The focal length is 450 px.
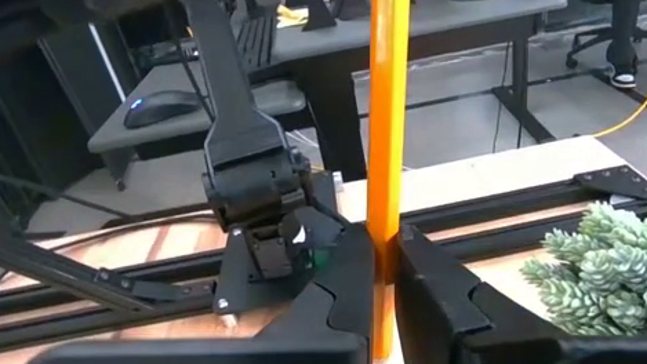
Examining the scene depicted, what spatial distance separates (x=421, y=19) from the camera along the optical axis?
683mm

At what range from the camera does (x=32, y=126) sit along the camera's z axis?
7.717 feet

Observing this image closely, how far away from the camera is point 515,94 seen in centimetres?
235.0

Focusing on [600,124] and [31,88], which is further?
[31,88]

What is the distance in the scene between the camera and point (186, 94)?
75.0 centimetres

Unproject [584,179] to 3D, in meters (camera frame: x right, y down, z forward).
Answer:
(0.278, -0.002, 0.461)

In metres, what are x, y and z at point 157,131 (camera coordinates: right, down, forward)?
(-0.260, -0.080, 0.716)

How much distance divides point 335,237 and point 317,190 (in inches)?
3.92

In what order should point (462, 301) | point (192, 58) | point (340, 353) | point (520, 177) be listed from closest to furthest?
point (340, 353) < point (462, 301) < point (192, 58) < point (520, 177)

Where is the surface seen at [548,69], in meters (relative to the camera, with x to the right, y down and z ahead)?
(1.444, -0.721, 2.768)

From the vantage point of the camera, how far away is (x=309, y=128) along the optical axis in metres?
0.759

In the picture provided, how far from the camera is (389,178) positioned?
93 mm

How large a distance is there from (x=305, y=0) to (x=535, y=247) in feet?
1.752

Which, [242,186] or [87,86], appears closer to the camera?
[242,186]

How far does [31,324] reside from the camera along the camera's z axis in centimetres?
45.8

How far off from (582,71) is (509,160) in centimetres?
258.0

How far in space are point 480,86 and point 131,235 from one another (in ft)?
8.381

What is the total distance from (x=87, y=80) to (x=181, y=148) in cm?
201.3

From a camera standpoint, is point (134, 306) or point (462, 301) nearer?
point (462, 301)

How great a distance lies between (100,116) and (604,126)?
262.2 centimetres

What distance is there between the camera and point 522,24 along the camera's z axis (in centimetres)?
66.9

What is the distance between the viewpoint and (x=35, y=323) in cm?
45.7

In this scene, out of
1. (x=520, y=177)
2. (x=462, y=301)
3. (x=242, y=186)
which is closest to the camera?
(x=462, y=301)
